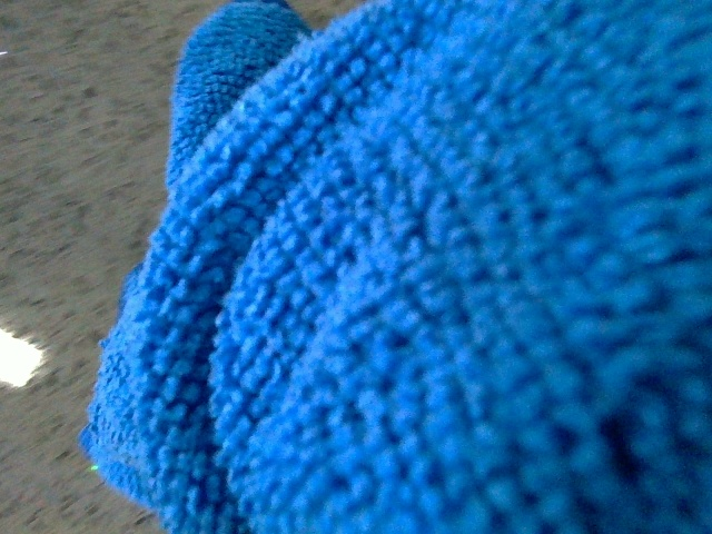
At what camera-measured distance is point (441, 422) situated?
6.4cm

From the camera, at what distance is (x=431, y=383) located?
0.218 feet

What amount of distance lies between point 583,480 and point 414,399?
0.96 inches

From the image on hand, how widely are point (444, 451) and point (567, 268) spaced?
32 millimetres

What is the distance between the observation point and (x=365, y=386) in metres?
0.071

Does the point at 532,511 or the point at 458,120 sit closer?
the point at 532,511

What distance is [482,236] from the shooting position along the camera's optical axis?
72mm

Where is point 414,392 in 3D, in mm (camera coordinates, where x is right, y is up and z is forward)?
(9, -18, 67)

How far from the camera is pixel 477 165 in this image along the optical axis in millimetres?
75

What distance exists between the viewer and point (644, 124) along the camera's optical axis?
65mm

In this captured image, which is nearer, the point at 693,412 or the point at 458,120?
the point at 693,412

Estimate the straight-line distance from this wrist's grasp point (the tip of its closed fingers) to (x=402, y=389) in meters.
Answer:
0.032

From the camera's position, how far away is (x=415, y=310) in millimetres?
72

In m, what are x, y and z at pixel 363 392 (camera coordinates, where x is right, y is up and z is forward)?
(0.001, -0.019, 0.071)

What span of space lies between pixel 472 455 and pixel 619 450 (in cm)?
1.9

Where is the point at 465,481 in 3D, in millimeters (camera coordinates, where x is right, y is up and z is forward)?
(15, -28, 60)

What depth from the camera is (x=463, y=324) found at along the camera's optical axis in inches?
2.69

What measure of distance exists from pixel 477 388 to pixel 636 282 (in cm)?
2.6

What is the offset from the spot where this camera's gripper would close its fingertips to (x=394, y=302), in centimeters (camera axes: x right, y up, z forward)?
(-0.2, 1.8, -2.7)

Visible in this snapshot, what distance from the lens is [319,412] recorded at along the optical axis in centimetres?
7.4

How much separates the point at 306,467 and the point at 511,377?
0.035 metres
